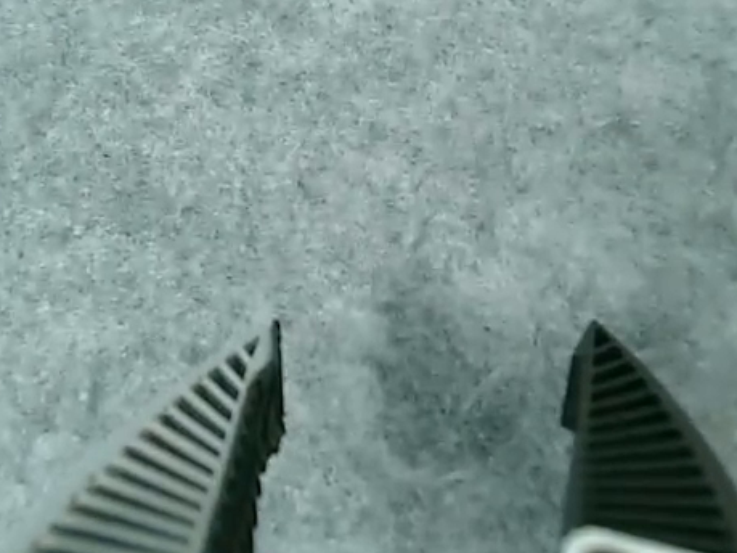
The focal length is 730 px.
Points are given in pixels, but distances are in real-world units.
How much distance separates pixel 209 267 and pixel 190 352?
0.019 m

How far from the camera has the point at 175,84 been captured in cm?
16.6

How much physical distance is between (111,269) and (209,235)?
0.076ft

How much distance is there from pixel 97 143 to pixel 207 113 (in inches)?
1.03

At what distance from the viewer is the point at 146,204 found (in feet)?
0.538

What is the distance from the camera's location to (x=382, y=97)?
0.169 meters

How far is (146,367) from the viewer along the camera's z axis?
162mm

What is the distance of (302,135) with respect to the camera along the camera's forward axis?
167 mm

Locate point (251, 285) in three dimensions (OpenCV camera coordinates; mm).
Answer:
(-26, 2, 163)

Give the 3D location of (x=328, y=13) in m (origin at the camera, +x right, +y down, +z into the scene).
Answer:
(-0.010, -0.062, 0.170)

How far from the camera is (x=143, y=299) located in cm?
16.3

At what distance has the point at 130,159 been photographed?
165mm

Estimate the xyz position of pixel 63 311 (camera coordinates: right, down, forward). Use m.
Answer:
(-0.068, 0.008, 0.163)

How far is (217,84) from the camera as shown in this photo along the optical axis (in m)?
0.167

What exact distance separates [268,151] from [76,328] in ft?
0.191

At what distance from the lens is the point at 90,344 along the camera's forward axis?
0.532 ft
